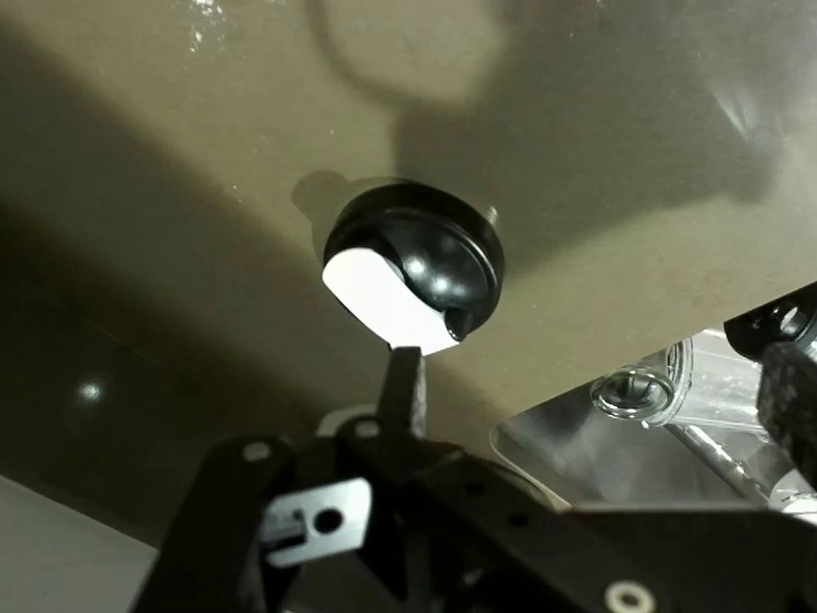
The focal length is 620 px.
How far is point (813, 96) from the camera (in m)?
0.25
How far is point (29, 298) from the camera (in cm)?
40.5
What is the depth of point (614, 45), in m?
0.25
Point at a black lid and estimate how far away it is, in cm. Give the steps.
Pixel: (404, 220)
Opposite edges: (347, 205), (500, 294)
Apparent span = sqrt((500 - 347)^2 + (294 - 205)^2) = 177 px
Actual span ≈ 9.0 cm
Distance = focal length * actual span / apparent span = 620 * 9.0 / 177 = 31.5 cm
